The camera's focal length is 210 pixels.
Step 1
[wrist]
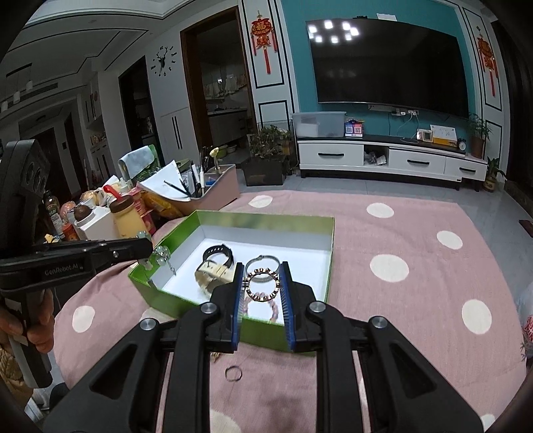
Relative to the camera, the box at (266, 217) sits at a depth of 364 mm.
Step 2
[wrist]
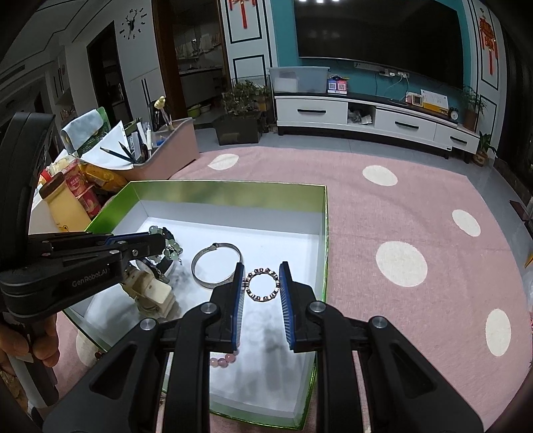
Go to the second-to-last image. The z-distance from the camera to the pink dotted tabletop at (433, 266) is 262 mm.
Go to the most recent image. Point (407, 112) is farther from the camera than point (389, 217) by 949 mm.
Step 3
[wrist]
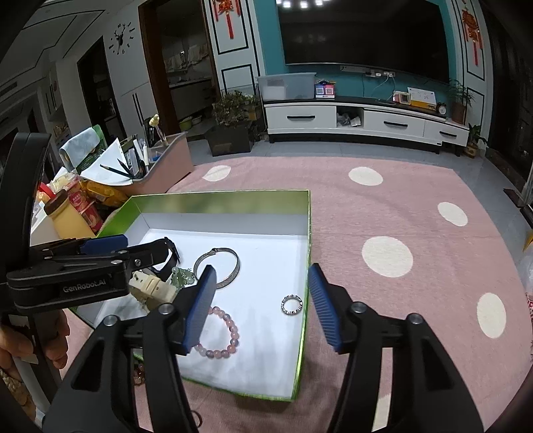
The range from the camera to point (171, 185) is 444 mm.
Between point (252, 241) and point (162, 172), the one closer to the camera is point (252, 241).
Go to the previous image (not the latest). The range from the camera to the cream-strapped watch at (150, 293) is 145 mm.
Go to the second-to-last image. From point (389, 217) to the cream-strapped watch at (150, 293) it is 304 mm.
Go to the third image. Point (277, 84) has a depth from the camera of 1437 mm.
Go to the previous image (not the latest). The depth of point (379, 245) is 224 mm.
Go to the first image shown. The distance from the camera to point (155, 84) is 2260 mm.
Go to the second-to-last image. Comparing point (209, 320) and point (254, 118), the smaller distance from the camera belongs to point (209, 320).
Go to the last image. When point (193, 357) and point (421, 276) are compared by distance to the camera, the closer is point (193, 357).
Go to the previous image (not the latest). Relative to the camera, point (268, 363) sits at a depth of 141 mm.
